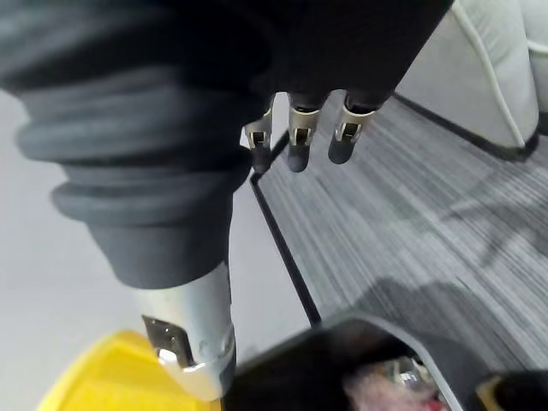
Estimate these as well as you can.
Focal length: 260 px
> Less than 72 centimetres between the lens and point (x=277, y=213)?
No
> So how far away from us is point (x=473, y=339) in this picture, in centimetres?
About 49.0 centimetres
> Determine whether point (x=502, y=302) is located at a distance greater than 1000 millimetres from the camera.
No
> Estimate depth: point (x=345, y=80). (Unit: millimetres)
About 73 millimetres
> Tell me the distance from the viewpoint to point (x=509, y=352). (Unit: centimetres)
About 44.6 centimetres
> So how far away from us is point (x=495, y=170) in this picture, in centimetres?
About 53.7 centimetres
